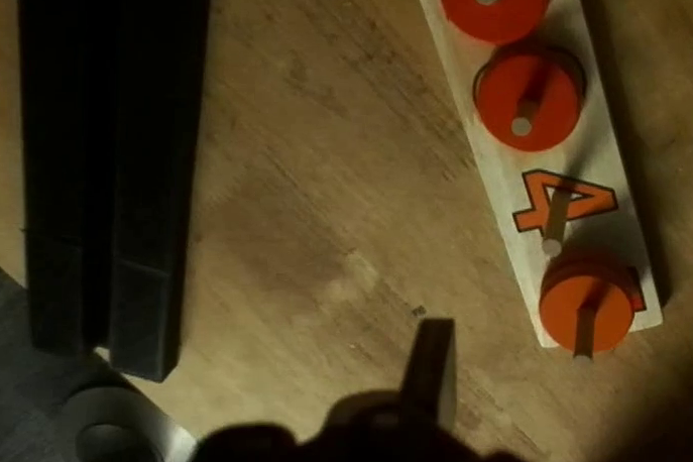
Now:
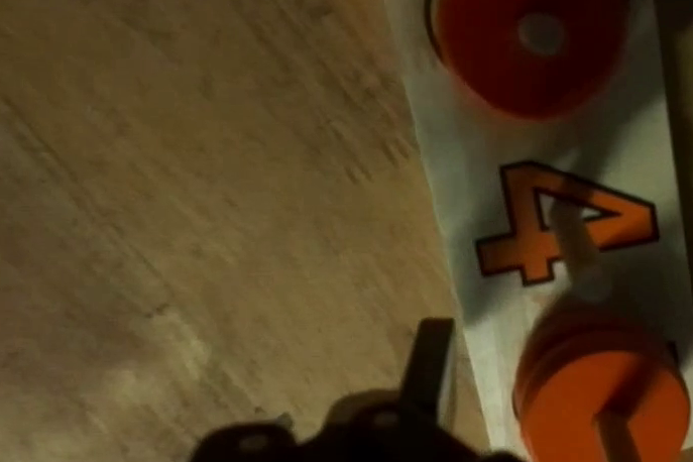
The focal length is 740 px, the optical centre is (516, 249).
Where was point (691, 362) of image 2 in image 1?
[646, 278]
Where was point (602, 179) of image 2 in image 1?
[582, 177]
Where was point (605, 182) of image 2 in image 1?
[584, 178]
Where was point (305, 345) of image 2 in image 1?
[428, 268]
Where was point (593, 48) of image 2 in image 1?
[560, 115]
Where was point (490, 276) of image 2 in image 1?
[522, 232]
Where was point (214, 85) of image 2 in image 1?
[369, 133]
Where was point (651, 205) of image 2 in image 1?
[611, 190]
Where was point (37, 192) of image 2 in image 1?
[286, 192]
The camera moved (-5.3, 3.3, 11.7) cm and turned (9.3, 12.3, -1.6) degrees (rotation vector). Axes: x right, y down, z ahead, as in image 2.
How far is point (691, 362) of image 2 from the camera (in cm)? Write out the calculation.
Same point in image 1: (646, 278)
Lens distortion: small
Corrected for the turn = (646, 278) rotated by (-9.3, -12.3, 1.6) degrees = (484, 401)
Parallax in x = 484 - 691 = -207 px
Pixels from centre = 484 - 516 = -32 px
Depth = (focal length * move right - pixels from centre * move ahead) / parallax = (740 * (-5.3) - (-32) * 11.7) / (-207) = (-3922 - (-374.4)) / (-207) = -3547.6 / (-207) = 17.1 cm
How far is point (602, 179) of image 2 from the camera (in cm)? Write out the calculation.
Same point in image 1: (582, 177)
Lens distortion: small
Corrected for the turn = (582, 177) rotated by (-9.3, -12.3, 1.6) degrees = (422, 297)
Parallax in x = 422 - 602 = -180 px
Pixels from centre = 422 - 516 = -94 px
Depth = (focal length * move right - pixels from centre * move ahead) / parallax = (740 * (-5.3) - (-94) * 11.7) / (-180) = (-3922 - (-1099.8)) / (-180) = -2822.2 / (-180) = 15.7 cm
